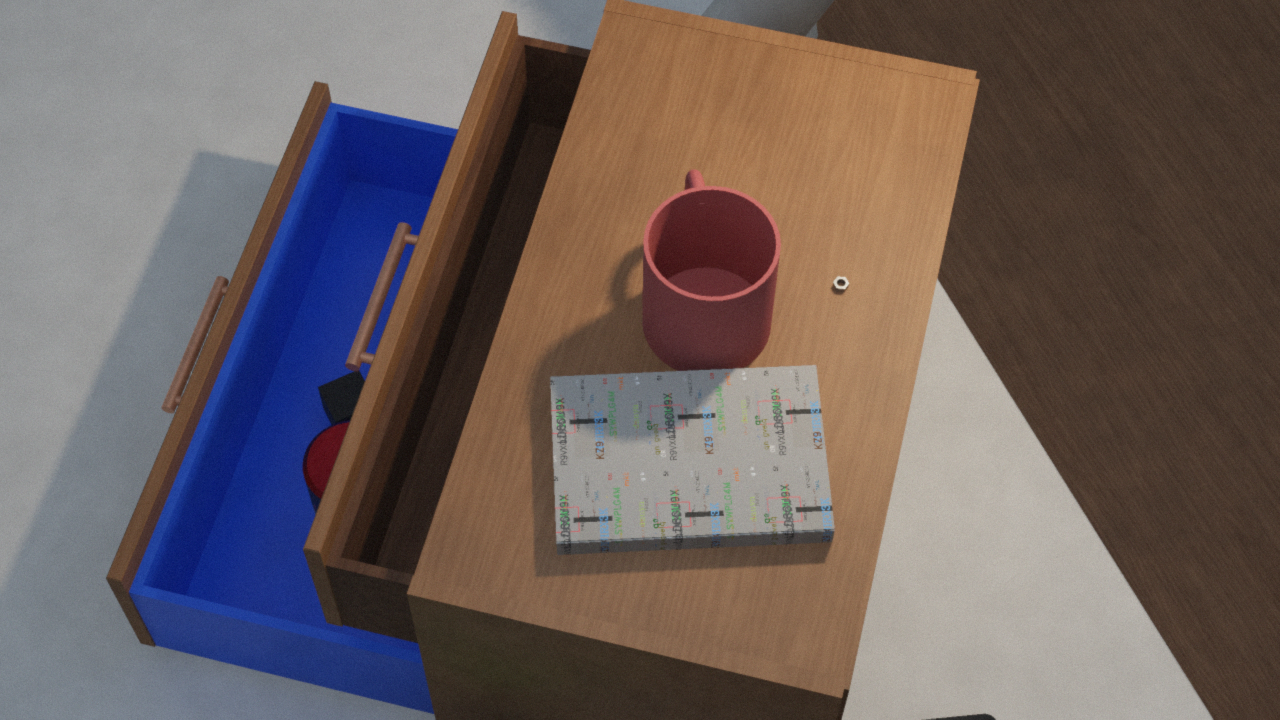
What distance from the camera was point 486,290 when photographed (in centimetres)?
158.8

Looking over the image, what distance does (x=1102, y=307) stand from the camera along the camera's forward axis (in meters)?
2.647

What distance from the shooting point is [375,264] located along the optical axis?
1769 mm

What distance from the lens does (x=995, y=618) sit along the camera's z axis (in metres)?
1.624

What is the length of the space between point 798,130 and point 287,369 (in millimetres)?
500

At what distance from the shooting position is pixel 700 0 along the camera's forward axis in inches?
76.40

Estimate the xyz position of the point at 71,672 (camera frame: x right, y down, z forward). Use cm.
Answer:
(-44.5, 24.5, 159.5)

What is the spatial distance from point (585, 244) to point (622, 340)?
83 mm

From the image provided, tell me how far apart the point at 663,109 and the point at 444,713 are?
47.2 cm

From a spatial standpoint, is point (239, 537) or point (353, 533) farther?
point (239, 537)

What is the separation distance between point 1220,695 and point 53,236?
1.421 meters

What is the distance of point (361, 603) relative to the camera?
140.4 cm

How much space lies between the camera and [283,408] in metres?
1.696

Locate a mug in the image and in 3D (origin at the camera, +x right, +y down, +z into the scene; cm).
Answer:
[709,262], at (4.9, -6.8, 142.4)

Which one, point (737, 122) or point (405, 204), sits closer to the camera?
point (737, 122)

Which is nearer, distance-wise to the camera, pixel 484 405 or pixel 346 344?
pixel 484 405

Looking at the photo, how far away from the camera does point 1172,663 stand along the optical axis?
1606 millimetres

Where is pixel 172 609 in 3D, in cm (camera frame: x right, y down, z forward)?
(-34.7, 18.5, 151.1)
